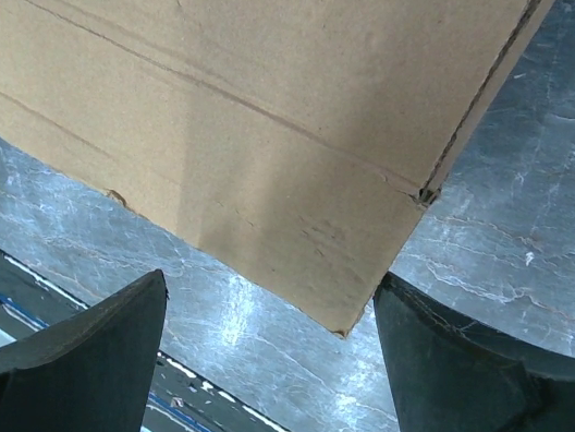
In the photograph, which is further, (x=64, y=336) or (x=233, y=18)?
(x=233, y=18)

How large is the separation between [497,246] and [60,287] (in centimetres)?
32.7

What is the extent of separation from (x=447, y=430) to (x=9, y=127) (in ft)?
0.611

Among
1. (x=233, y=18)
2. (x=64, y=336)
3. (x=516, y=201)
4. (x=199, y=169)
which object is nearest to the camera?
(x=64, y=336)

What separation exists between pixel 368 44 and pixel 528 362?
0.075 m

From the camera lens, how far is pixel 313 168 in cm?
12.1

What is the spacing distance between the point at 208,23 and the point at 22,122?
9.7cm

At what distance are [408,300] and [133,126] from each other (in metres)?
0.103

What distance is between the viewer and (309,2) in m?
0.104

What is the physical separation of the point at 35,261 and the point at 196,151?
0.281 metres

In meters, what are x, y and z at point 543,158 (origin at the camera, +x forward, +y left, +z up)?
(0.160, -0.095, 0.021)

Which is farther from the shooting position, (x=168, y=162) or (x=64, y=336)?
(x=168, y=162)

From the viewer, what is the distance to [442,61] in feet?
0.319

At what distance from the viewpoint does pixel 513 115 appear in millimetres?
158

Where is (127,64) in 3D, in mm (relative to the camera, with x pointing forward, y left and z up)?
(132, 50, 47)

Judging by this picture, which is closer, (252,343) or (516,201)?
(516,201)

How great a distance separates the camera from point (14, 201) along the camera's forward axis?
0.317 metres

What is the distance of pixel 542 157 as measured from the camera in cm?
16.0

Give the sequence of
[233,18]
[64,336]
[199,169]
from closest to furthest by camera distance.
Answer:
[64,336] < [233,18] < [199,169]

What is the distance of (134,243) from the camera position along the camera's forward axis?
0.917ft

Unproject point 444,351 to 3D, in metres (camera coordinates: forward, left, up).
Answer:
(0.089, -0.033, -0.029)

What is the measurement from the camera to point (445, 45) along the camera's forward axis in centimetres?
9.6

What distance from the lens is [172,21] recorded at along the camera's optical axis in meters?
0.120
